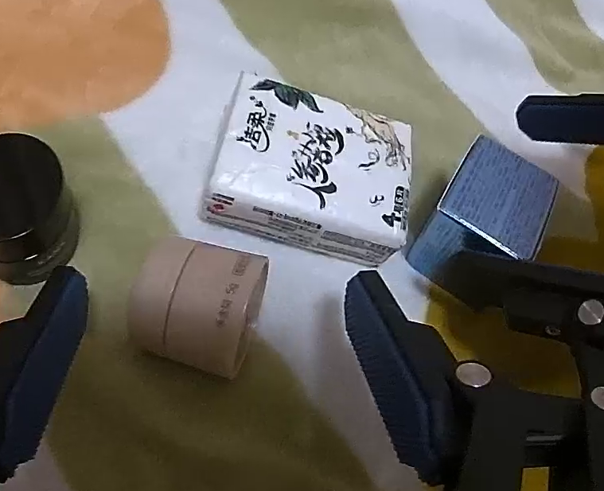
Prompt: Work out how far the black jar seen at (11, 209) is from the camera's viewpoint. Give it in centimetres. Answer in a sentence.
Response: I'd say 10.6 cm.

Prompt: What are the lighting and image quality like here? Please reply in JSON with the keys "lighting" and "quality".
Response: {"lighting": "dim indoor light", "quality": "slightly soft and grainy"}

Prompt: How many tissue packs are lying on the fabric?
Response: Just one

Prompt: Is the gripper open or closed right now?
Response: It's open

